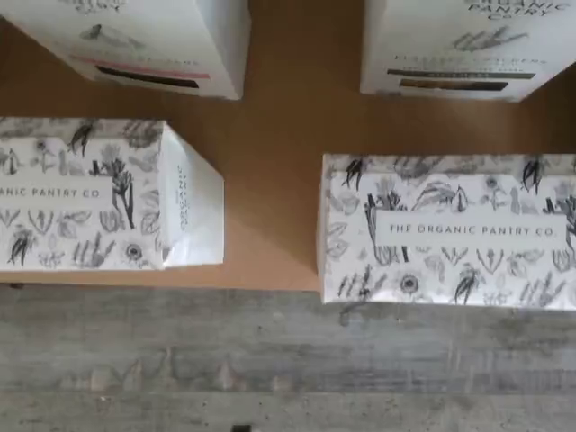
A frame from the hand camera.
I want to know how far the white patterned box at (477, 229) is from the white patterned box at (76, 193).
Around 0.168 m.
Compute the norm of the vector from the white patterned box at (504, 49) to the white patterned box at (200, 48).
Around 0.176 m.
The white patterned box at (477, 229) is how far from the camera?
0.225 m, roughly.
